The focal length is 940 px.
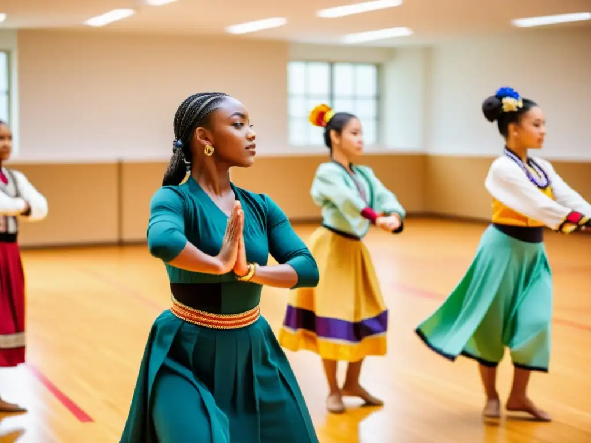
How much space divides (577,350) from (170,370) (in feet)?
12.9

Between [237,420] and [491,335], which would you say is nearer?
[237,420]

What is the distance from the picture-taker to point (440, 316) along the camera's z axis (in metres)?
4.42

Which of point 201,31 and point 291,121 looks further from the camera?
point 291,121

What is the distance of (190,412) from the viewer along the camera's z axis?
219cm

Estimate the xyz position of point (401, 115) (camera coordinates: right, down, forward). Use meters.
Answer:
(1.61, -1.62, 14.24)

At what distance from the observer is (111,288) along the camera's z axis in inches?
316

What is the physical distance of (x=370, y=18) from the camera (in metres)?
10.4

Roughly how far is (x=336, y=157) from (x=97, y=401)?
1.68m

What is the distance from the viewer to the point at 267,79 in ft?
41.4

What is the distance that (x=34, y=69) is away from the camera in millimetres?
11062

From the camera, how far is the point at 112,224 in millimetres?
11203

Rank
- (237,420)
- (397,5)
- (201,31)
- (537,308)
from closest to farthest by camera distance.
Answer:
1. (237,420)
2. (537,308)
3. (397,5)
4. (201,31)

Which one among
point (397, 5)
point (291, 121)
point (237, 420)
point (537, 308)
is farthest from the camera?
point (291, 121)

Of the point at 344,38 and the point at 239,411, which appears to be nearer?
the point at 239,411

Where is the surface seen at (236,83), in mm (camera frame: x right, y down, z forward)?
(-784, -1831, 12422)

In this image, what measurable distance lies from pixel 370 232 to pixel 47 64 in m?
4.53

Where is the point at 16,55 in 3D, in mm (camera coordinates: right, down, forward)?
(-3282, -1952, 11031)

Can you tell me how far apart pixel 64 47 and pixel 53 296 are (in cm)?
454

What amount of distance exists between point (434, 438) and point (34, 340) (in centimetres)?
299

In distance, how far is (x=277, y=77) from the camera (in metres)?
12.7

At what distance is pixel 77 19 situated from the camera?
10.1 metres

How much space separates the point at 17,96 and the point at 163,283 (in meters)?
4.07
